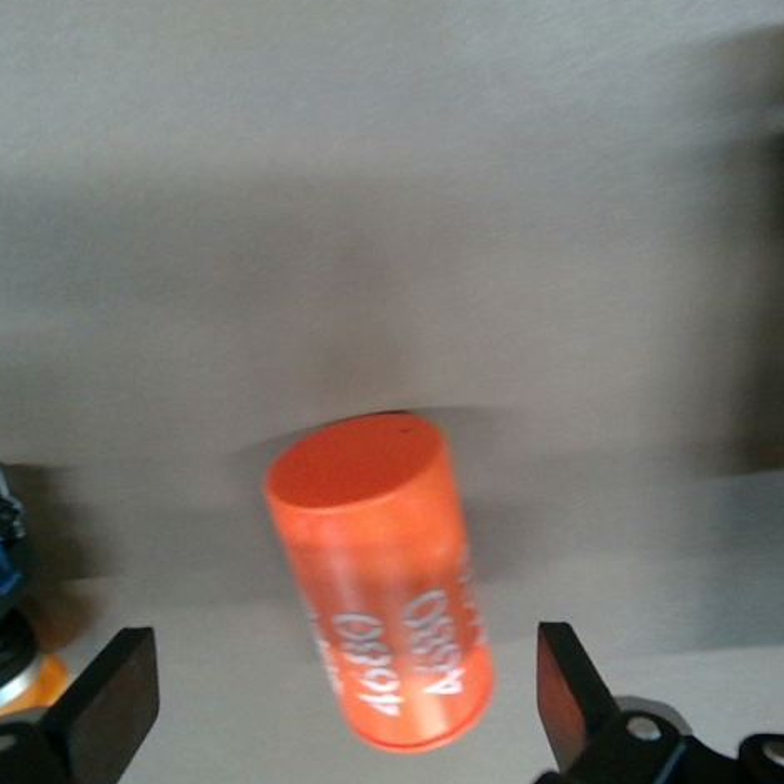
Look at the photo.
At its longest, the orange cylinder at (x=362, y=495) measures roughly 8.9 cm.
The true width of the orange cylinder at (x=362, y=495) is 4.1 cm.
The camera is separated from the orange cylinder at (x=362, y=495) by 14.4 cm.
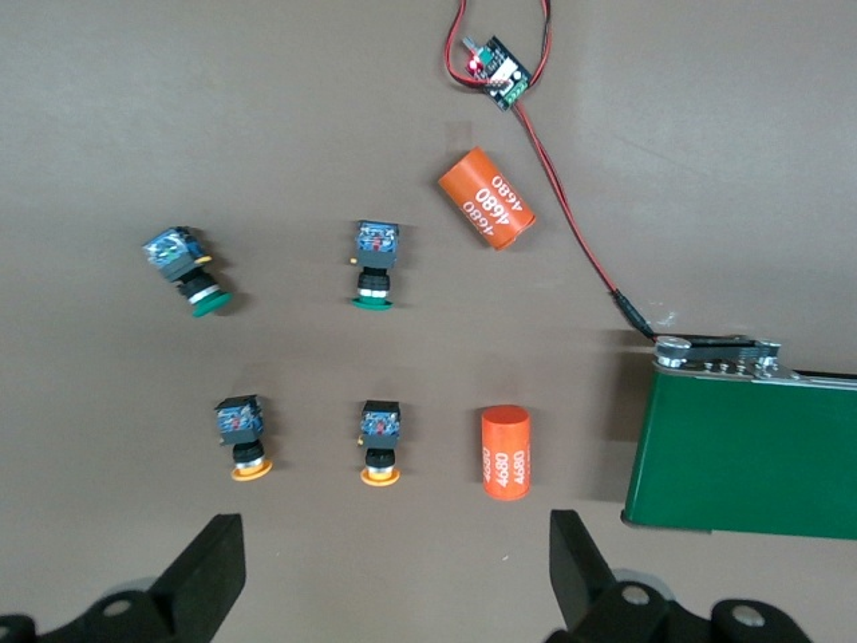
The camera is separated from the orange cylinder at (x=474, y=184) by 42.3 cm.
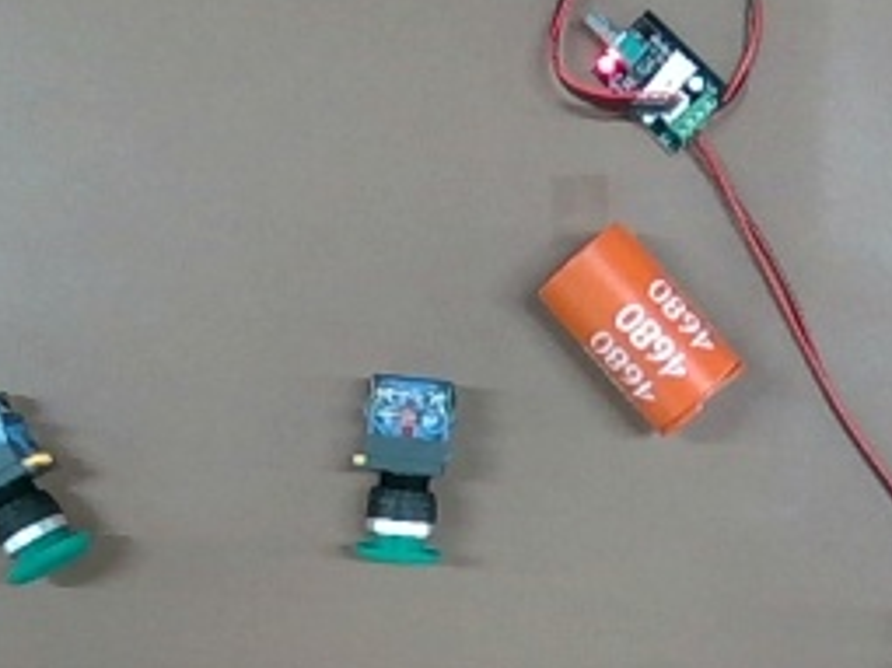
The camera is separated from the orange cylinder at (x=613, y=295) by 53.8 cm.
